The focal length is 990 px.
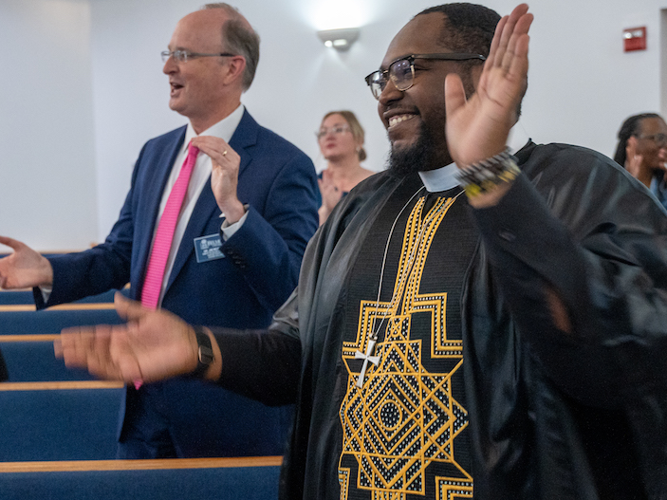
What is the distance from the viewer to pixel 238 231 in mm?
2001

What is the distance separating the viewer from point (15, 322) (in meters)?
4.88

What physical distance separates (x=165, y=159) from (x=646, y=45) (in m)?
3.43

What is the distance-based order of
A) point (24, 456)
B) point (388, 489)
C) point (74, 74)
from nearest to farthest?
point (388, 489)
point (24, 456)
point (74, 74)

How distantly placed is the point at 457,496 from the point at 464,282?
0.30 metres

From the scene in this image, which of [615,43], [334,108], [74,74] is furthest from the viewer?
[74,74]

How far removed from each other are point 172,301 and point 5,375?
4.60 feet

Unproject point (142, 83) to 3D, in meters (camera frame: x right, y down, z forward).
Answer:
(-1.55, -1.35, 8.05)

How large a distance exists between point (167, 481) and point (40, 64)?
292 inches

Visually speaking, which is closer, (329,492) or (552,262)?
(552,262)

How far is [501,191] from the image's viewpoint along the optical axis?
118cm

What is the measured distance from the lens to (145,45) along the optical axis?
26.3 ft

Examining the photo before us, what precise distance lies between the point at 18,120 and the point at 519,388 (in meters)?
8.23

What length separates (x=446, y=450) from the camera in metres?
1.35

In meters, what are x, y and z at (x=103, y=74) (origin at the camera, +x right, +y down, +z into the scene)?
(-1.94, -1.48, 8.34)

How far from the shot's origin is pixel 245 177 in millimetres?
2312

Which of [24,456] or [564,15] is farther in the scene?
[564,15]

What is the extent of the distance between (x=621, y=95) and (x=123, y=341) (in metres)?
4.25

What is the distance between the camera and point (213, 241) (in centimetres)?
218

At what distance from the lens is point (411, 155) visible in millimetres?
1554

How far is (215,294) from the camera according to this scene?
7.24ft

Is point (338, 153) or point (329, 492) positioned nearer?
point (329, 492)

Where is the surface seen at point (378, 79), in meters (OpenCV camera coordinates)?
(0.07, -0.27, 1.58)
